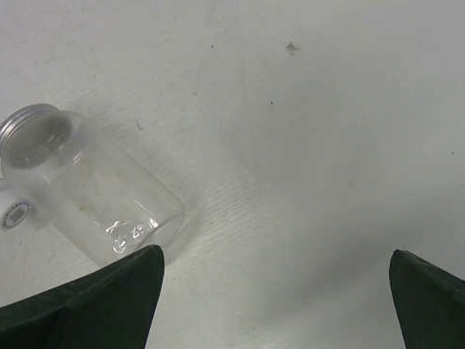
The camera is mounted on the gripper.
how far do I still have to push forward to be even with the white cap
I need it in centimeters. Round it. 9
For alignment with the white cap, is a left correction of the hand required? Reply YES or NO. YES
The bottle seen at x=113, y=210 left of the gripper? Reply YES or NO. YES
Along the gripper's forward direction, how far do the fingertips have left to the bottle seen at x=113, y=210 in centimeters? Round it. 11
